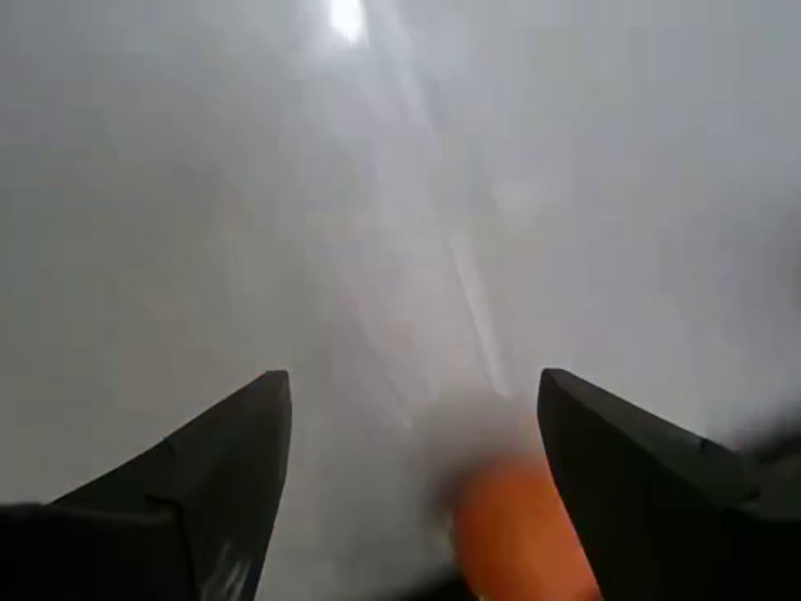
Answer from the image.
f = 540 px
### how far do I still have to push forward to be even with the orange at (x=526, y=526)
I'd say 10.7 cm.

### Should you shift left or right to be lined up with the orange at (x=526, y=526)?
Should be right.

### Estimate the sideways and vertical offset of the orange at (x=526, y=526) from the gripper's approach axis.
The gripper should go 6.9 cm to the right and 13.4 cm down.

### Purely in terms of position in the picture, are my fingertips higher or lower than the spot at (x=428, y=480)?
In the picture, the fingertips appear higher than the spot at (x=428, y=480).

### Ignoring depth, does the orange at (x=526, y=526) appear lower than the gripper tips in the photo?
Yes.

